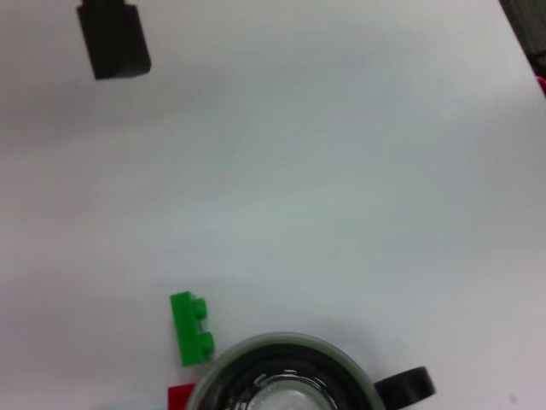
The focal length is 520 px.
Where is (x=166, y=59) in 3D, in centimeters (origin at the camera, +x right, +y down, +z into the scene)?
(-5.6, -8.3, 29.1)

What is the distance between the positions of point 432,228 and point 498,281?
1.44 inches

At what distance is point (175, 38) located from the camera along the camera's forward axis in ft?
0.97

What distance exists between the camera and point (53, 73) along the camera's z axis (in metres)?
0.30

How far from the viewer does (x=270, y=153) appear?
26.8cm

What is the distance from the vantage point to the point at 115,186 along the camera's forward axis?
271 millimetres

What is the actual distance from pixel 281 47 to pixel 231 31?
3.1 centimetres

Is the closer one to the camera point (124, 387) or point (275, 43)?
point (124, 387)

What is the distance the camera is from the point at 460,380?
0.746ft

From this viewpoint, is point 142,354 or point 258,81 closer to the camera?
point 142,354

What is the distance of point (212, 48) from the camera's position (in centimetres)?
29.0

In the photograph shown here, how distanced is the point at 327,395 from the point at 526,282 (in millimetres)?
105

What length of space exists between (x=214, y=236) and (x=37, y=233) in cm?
9.2

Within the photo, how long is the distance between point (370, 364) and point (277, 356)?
4.7 centimetres

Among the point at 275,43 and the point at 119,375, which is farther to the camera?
the point at 275,43

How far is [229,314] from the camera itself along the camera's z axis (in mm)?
246

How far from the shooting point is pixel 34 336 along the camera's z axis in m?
0.25

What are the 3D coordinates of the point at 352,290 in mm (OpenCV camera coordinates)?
(40, 38, 243)

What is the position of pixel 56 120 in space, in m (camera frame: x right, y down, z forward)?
(-0.115, -0.048, 0.287)

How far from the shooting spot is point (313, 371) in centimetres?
21.2

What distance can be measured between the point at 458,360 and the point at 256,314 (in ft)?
0.30
